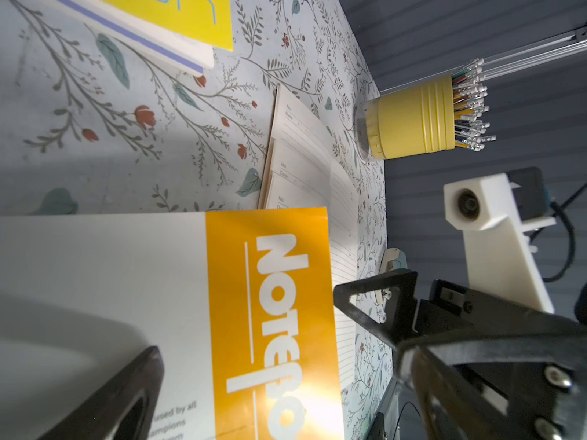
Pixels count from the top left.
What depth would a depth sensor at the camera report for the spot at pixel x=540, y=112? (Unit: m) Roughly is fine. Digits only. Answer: 0.59
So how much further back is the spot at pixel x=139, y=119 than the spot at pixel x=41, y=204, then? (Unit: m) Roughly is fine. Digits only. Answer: 0.03
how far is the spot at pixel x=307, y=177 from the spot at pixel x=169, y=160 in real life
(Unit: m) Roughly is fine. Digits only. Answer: 0.15
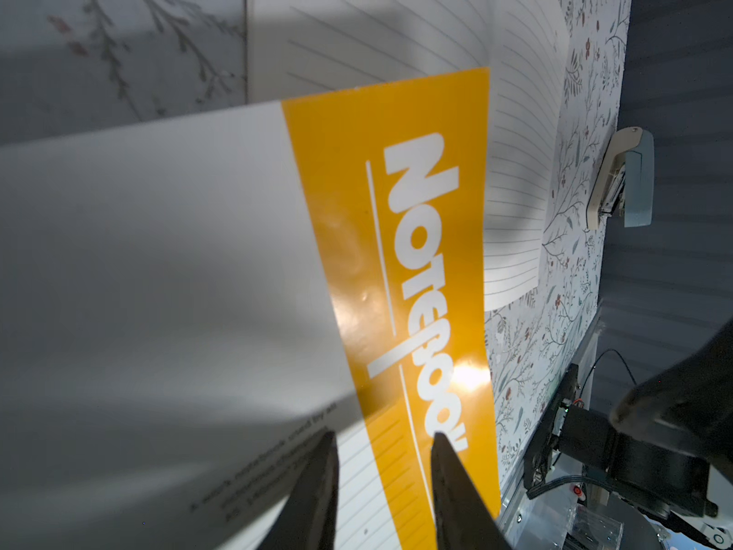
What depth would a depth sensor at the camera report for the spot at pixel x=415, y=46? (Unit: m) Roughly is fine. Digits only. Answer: 0.11
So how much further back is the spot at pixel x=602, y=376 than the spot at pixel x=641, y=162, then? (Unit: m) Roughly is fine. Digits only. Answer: 0.25
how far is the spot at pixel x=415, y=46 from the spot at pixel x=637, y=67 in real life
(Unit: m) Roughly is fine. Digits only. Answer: 0.59
